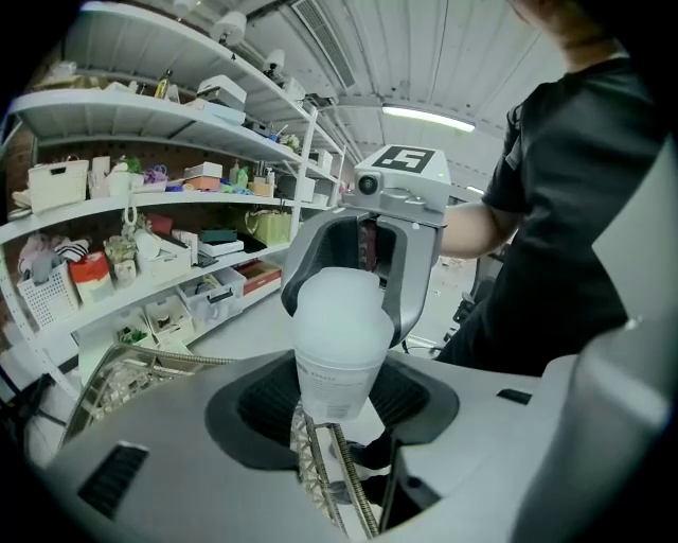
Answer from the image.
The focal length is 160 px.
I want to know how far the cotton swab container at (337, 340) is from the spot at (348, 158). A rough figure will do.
~16 ft.
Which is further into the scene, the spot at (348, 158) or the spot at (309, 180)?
The spot at (348, 158).
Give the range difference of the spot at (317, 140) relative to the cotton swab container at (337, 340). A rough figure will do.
~5 ft.
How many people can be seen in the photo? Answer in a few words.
One person
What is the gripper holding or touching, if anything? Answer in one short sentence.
The gripper is holding a whitish, translucent container with a rounded top.
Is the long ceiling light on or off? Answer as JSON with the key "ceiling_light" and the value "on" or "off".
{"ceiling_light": "on"}
